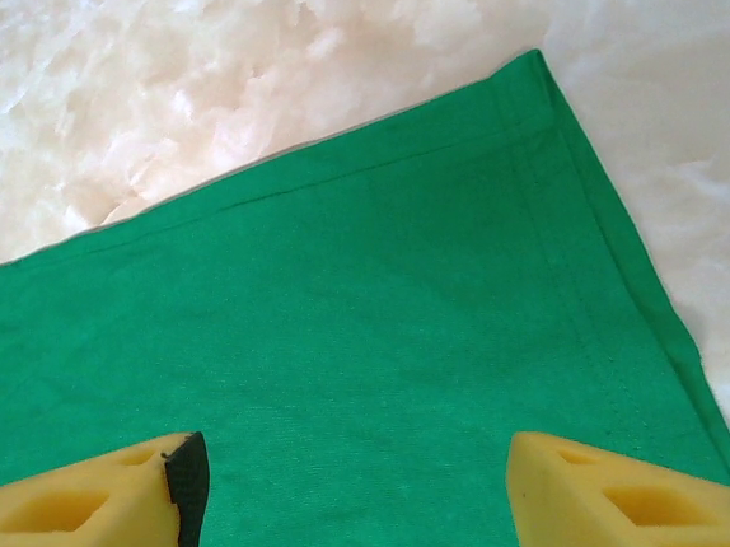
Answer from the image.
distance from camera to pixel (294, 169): 21.9cm
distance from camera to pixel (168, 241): 23.6cm
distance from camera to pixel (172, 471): 7.8cm
